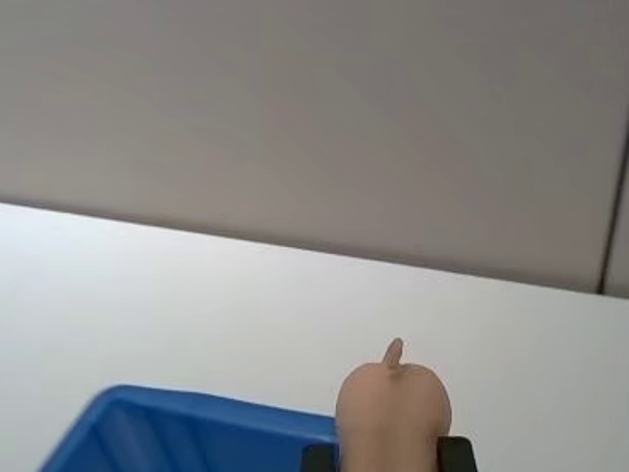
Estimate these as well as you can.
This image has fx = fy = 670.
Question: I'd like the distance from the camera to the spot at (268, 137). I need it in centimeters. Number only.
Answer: 51.9

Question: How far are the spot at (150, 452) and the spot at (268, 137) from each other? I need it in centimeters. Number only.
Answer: 25.4

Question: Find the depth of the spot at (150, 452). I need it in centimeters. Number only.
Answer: 36.0

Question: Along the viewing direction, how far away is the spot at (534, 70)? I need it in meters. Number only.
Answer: 0.405

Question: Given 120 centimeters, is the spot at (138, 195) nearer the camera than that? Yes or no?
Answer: yes

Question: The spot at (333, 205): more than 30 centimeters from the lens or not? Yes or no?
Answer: yes

